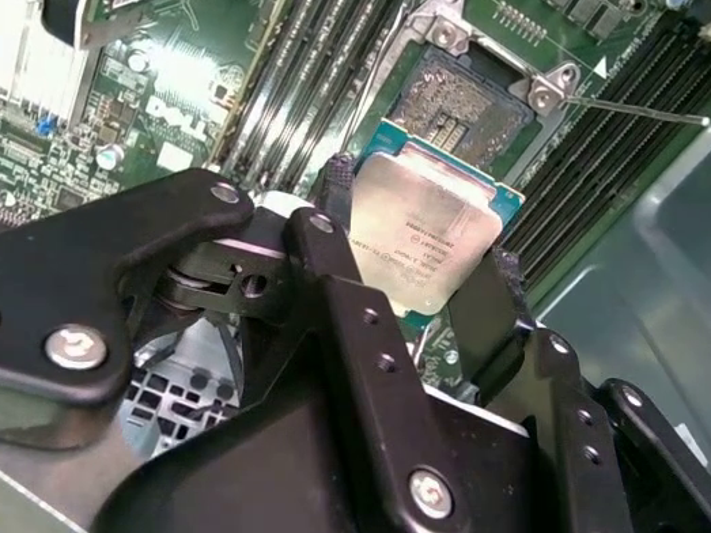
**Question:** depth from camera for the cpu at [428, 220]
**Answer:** 14.3 centimetres.

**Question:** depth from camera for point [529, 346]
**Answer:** 12.0 centimetres.

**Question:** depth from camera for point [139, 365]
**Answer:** 31.4 centimetres.

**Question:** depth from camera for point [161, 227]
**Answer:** 8.8 centimetres.

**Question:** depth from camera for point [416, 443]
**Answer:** 6.7 centimetres.

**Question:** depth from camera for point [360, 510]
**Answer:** 6.1 centimetres.

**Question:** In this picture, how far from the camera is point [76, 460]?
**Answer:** 6.2 centimetres.

